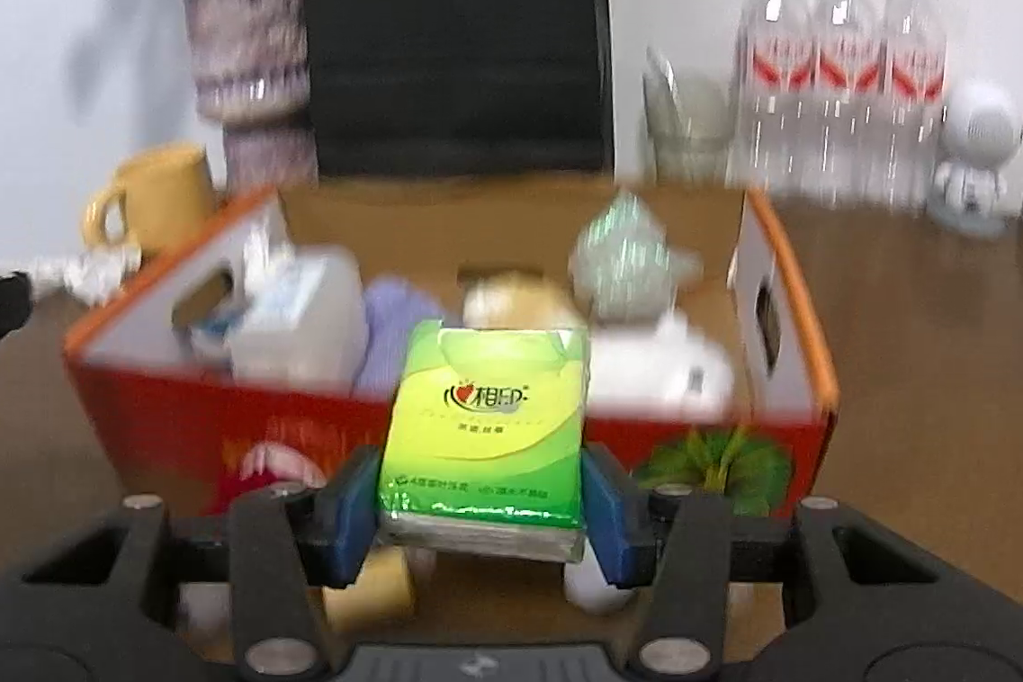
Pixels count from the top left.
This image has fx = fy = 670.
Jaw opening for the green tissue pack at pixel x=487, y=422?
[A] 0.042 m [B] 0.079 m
A
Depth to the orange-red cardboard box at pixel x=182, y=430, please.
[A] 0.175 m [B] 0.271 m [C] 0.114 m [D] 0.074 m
B
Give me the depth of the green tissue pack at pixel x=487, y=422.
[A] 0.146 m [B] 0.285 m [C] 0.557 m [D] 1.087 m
A
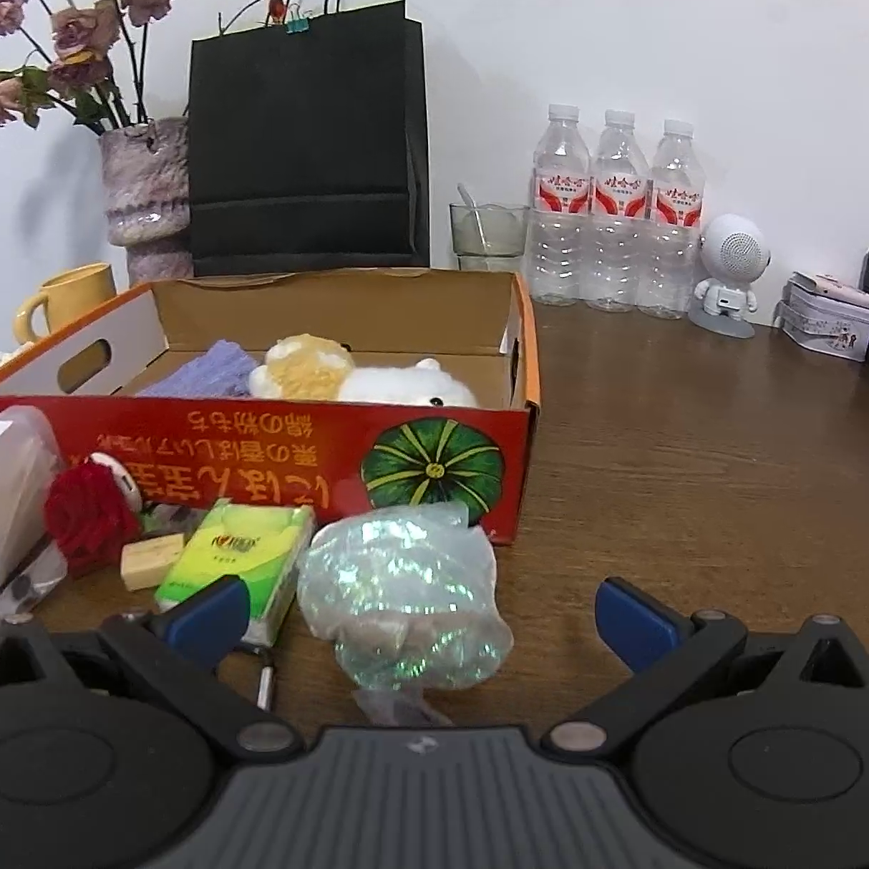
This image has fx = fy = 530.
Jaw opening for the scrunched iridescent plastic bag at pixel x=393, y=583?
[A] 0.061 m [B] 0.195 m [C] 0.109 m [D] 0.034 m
A
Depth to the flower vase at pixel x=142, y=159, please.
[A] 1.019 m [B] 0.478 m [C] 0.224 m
B
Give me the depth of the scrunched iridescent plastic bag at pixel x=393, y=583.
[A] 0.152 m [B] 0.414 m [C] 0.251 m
A
